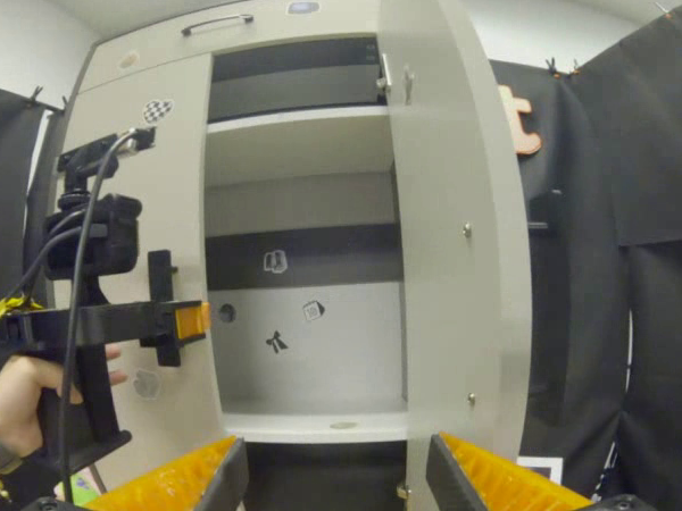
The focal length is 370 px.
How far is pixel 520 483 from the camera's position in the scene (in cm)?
8.8

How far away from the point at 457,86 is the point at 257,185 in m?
0.585

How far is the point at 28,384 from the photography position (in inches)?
6.12

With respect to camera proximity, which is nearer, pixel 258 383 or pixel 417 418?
pixel 417 418

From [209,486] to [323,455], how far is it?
0.648 metres

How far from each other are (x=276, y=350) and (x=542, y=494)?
64.8cm

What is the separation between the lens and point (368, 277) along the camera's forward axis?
2.218 ft

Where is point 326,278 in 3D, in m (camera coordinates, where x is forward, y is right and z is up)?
(0.684, -0.027, -0.049)

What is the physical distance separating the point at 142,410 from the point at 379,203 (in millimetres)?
555

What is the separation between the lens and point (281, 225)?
0.693 metres

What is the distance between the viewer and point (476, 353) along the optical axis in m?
0.165

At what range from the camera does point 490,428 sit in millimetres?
137

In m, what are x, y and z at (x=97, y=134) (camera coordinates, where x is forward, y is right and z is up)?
(0.417, -0.348, 0.215)

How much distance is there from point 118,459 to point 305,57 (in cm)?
75.6

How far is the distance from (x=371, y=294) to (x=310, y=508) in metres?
0.463

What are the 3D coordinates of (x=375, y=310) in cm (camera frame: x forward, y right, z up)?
(67.1, 6.5, -11.6)

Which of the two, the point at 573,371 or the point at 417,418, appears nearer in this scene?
the point at 417,418

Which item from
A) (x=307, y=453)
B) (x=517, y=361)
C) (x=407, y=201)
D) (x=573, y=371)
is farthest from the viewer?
(x=573, y=371)

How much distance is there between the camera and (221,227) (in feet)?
2.310

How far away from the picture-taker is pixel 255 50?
455mm

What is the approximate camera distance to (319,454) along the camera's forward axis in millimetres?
628

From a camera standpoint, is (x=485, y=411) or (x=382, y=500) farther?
(x=382, y=500)

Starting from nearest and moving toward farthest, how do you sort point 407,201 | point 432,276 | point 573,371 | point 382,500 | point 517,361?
point 517,361, point 432,276, point 407,201, point 382,500, point 573,371
